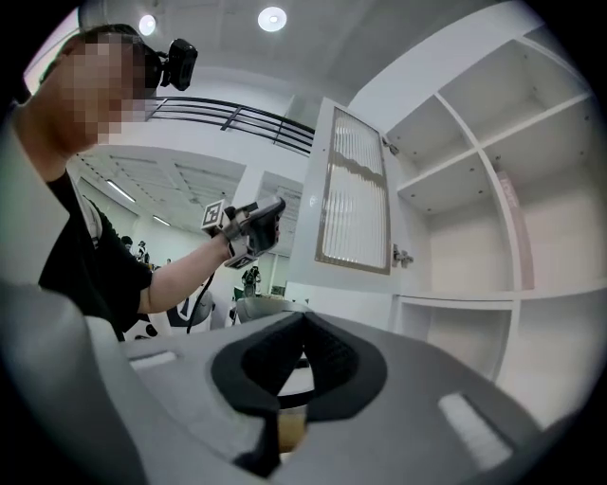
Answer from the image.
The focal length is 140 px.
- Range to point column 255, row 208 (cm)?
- It's 28.9 cm away.
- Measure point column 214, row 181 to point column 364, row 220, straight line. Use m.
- They're about 2.856 m apart.
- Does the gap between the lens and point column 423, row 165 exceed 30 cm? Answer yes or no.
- yes
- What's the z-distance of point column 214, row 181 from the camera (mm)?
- It's about 2280 mm away.
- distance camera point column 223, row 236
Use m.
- It's about 0.291 m away.
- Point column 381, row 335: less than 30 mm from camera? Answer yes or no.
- no
